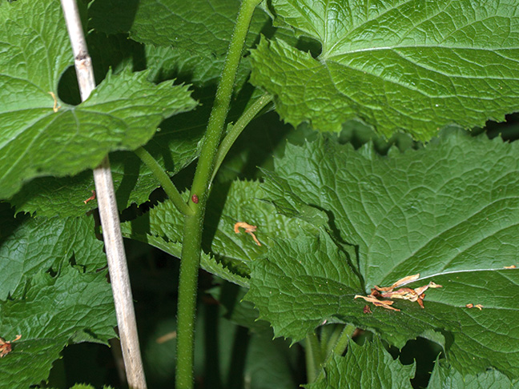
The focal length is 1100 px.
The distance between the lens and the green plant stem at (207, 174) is 15.5 inches.
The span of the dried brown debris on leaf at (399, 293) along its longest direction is 1.3 inches.
